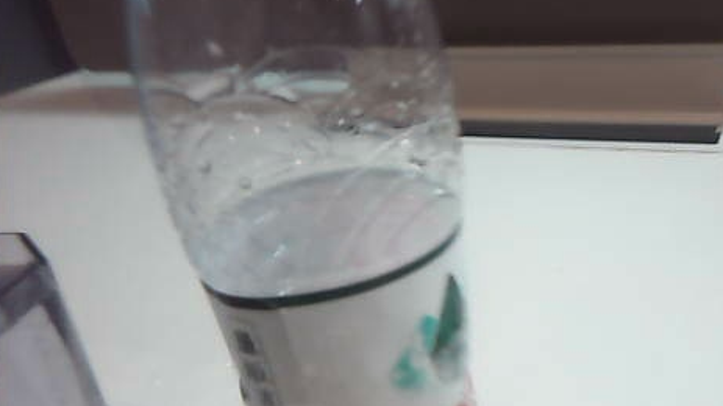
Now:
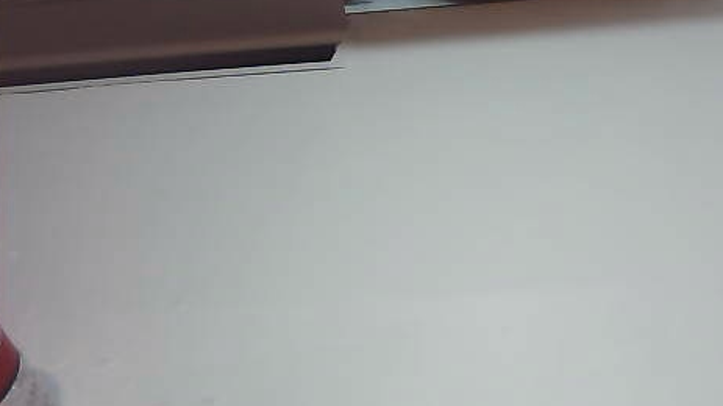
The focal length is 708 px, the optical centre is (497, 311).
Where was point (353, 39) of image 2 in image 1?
out of view
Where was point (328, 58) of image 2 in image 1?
[716, 141]
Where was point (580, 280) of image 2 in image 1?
out of view
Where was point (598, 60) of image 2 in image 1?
out of view
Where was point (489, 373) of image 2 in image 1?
out of view
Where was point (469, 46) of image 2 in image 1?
out of view
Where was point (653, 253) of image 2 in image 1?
out of view
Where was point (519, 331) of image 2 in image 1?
out of view
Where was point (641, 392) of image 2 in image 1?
out of view
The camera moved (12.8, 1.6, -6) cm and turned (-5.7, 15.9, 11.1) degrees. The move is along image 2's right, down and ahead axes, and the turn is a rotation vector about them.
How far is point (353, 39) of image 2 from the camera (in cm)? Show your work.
Same point in image 1: out of view, so can't triangulate
Depth ≈ 66.6 cm
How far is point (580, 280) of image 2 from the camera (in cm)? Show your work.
Same point in image 1: out of view, so can't triangulate
Depth ≈ 34.0 cm
